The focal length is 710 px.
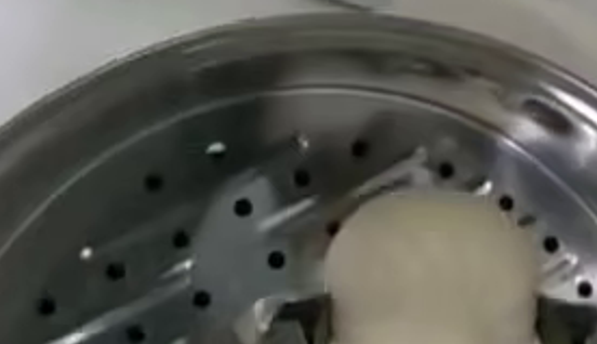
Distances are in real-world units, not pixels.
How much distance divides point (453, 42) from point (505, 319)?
0.10m

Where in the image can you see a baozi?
[431,286]

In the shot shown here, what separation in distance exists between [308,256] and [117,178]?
0.08 m

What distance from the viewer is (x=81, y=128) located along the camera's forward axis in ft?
0.88

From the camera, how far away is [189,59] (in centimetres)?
27.1

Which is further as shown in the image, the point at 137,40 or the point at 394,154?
the point at 137,40

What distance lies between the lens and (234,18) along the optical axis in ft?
1.41

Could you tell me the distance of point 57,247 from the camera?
0.849 feet

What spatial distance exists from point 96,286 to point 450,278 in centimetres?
12.5

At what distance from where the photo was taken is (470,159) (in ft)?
0.89

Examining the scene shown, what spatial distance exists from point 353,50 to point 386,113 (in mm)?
27

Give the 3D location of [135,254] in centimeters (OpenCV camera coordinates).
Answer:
(-5.6, 2.9, 26.3)

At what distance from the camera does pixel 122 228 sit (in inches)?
10.38

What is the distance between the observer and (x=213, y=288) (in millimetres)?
275

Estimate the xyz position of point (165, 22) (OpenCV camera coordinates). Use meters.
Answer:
(-0.076, -0.088, 0.428)

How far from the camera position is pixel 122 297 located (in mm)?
262

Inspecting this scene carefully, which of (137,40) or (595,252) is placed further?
(137,40)
